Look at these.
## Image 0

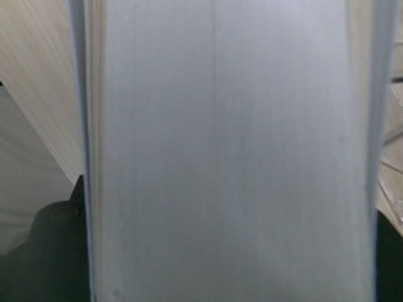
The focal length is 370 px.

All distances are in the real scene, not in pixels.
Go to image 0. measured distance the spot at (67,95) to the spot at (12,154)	12 centimetres
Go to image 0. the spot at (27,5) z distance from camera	29 centimetres
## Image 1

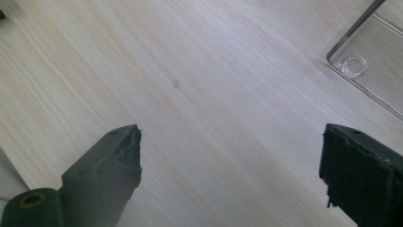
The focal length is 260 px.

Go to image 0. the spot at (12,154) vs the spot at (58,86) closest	the spot at (58,86)
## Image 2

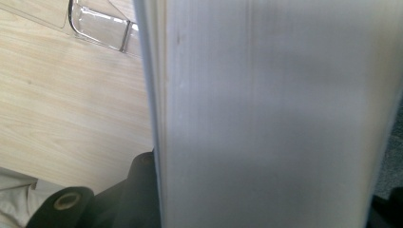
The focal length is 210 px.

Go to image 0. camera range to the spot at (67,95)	31 centimetres
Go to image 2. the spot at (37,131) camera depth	33 centimetres
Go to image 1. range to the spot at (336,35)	18 centimetres
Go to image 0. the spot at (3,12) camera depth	29 centimetres
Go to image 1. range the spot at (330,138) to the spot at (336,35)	12 centimetres
